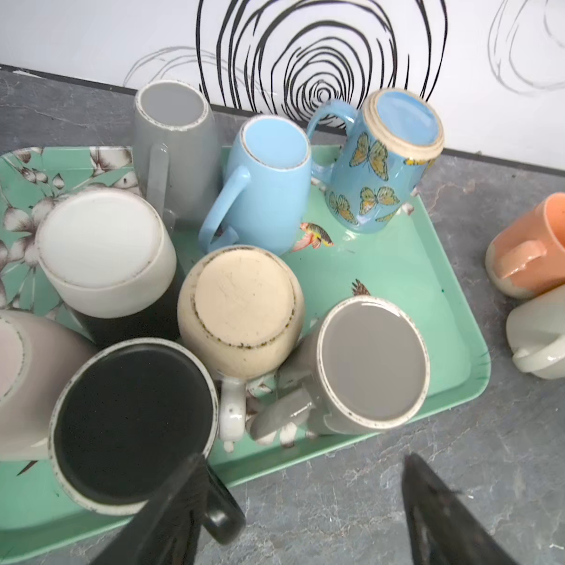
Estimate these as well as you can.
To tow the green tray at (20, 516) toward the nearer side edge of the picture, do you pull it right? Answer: no
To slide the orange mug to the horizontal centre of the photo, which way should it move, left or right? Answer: left
